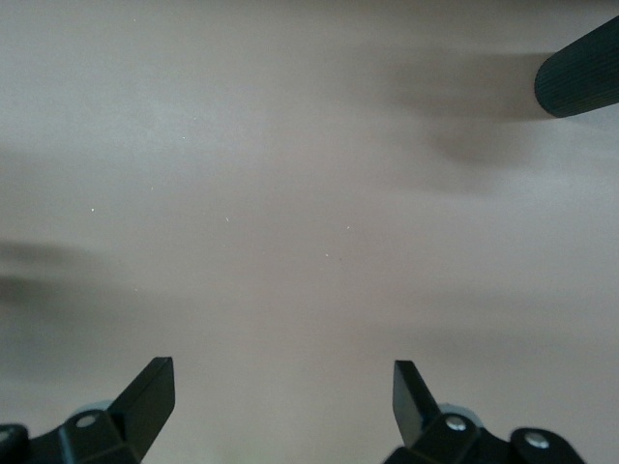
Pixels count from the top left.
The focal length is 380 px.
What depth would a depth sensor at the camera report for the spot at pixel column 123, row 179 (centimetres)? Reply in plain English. Roughly 59.3 cm.
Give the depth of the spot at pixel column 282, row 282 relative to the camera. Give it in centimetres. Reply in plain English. Somewhere near 60.8 cm.
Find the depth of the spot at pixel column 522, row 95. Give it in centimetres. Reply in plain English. Roughly 55.9 cm.
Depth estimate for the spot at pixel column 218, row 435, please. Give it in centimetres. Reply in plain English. I'd estimate 64.8 cm.
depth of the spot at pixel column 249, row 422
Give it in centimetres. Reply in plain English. About 64.2 cm.
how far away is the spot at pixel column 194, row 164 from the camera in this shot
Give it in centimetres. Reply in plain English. Estimated at 58.7 cm.
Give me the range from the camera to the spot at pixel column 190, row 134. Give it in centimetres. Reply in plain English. It's roughly 58.1 cm from the lens.
